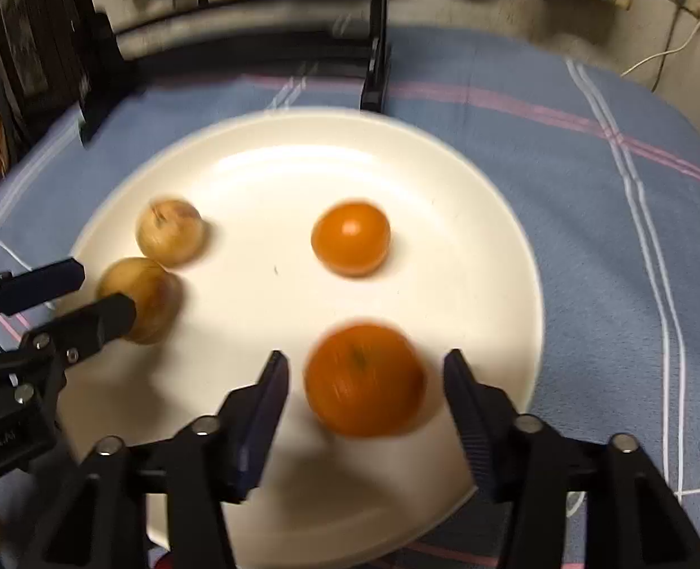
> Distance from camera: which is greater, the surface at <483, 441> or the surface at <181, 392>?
surface at <181, 392>
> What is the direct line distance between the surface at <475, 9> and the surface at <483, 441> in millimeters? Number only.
960
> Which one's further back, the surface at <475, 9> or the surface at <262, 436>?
surface at <475, 9>
